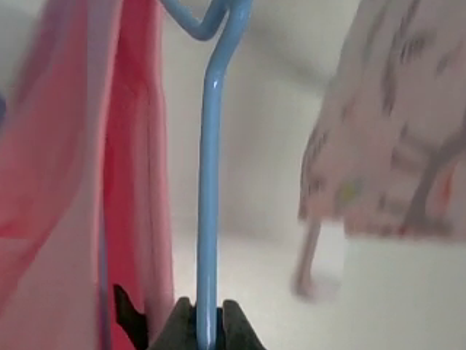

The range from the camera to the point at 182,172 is 49cm.
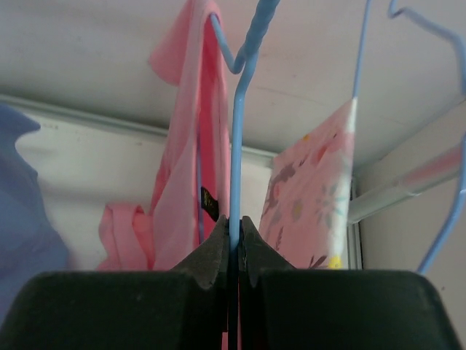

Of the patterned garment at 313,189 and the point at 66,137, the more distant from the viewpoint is the point at 66,137.
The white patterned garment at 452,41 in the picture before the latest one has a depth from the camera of 29cm.
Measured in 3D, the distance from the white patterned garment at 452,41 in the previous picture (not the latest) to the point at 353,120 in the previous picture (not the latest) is 10cm.
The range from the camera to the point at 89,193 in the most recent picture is 49cm.
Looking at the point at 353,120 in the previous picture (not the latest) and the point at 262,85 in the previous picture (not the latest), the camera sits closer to the point at 353,120 in the previous picture (not the latest).
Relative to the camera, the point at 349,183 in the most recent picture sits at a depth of 27cm.
